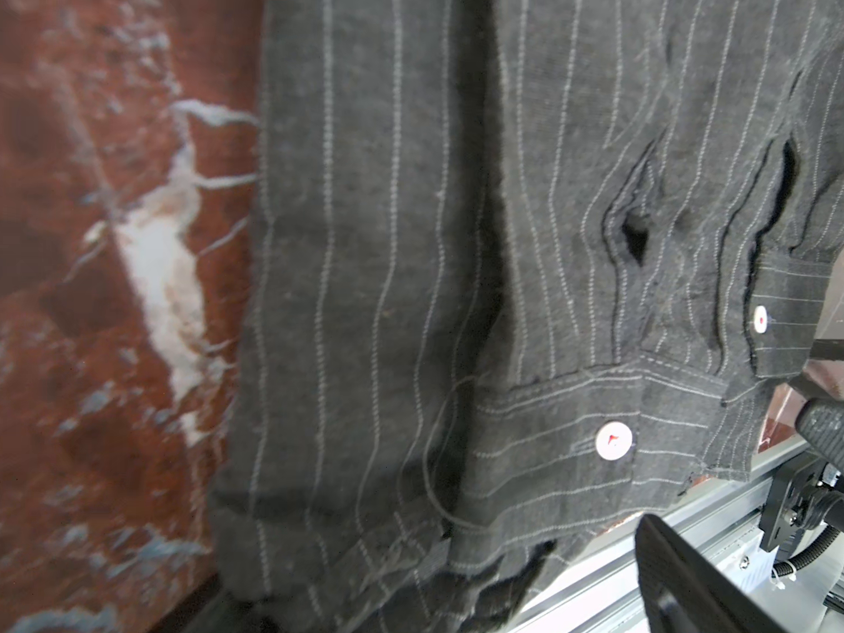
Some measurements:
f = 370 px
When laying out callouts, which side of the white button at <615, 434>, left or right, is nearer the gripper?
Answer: left
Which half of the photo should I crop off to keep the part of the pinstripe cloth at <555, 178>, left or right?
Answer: left
